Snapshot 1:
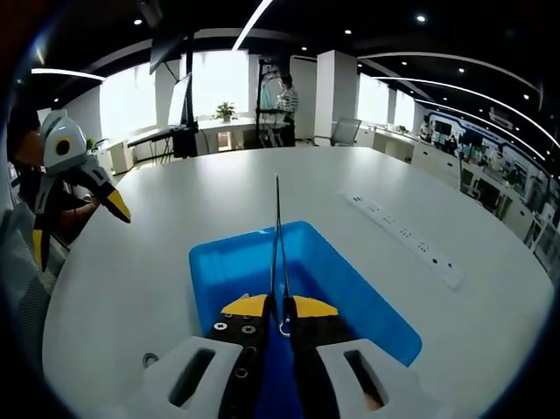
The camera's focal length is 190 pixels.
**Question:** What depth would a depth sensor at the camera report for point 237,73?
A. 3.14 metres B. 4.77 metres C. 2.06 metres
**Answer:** A

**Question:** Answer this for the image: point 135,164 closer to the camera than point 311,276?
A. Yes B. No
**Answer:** B

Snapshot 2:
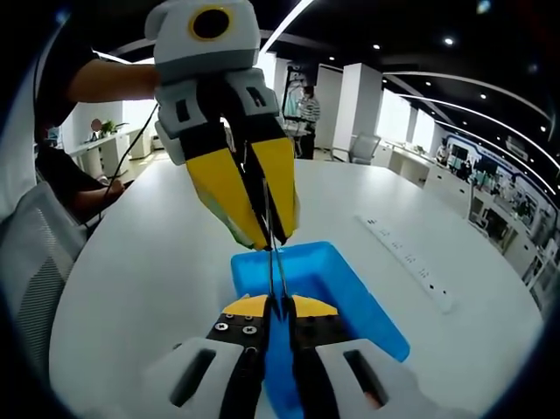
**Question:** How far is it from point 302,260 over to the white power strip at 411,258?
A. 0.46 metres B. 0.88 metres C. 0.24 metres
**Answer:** C

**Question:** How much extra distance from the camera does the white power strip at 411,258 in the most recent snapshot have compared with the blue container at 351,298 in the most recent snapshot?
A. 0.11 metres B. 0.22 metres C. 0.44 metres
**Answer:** A

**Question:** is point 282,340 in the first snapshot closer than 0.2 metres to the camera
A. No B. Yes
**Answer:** B

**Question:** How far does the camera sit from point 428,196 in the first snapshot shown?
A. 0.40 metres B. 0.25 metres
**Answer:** A

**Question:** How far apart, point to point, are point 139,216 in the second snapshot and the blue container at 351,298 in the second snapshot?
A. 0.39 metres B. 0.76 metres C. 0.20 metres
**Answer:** A

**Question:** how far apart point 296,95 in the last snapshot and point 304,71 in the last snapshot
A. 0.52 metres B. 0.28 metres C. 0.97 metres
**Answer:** B

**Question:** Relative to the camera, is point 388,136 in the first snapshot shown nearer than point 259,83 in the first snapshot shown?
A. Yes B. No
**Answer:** B

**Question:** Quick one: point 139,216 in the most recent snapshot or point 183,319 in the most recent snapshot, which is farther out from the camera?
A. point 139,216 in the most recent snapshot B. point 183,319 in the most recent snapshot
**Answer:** A

